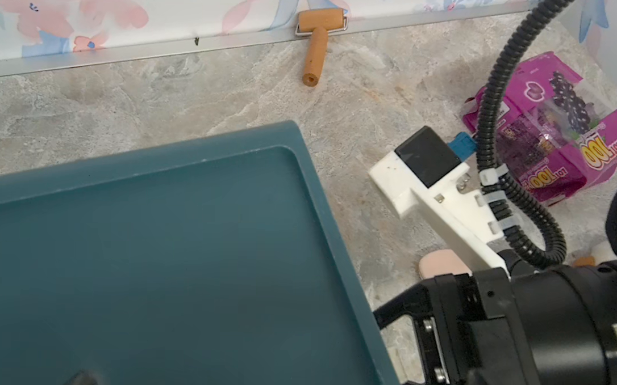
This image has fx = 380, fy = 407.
| estimated depth of the point at (516, 176) (inches) | 18 |
| depth to the point at (505, 241) (inches) | 9 |
| more distant: the point at (461, 282) or the point at (70, 196) | point at (461, 282) |
| greater camera distance (the point at (613, 265), the point at (495, 369)) | point at (613, 265) |
| camera-to-point at (305, 54) distance (inches) | 19 |
